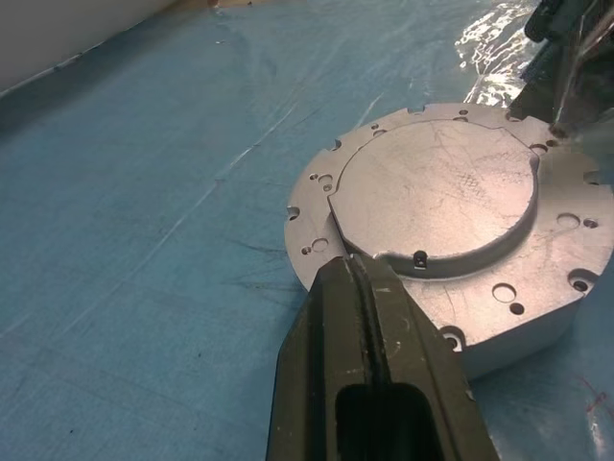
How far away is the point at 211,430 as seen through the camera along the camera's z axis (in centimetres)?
11.6

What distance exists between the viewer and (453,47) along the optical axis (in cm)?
27.6

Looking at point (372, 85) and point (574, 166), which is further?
point (372, 85)

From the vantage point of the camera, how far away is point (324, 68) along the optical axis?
0.303 m

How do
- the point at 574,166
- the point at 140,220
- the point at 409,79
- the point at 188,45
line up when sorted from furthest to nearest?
the point at 188,45 > the point at 409,79 > the point at 140,220 > the point at 574,166

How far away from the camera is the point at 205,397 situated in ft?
0.410

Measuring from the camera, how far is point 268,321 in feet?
0.462

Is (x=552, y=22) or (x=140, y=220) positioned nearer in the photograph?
(x=552, y=22)

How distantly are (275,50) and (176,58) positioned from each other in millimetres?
142

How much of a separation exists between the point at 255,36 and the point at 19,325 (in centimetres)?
36.4

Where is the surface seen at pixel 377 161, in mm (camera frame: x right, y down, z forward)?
(23, -24, 125)

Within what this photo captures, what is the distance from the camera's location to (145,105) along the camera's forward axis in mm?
345

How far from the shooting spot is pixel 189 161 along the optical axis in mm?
246

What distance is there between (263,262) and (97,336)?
76mm

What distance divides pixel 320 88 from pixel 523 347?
231 mm

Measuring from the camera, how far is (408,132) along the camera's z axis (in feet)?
0.429

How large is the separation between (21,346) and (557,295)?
20.4cm

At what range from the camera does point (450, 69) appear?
254mm

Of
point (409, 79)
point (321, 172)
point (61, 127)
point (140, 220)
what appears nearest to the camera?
point (321, 172)

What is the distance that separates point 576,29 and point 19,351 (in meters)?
0.254

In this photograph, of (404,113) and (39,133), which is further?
(39,133)

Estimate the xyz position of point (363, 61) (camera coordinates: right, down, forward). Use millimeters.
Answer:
(42, -134, 294)

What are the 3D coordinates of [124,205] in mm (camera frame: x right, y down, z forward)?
(-113, -17, 228)
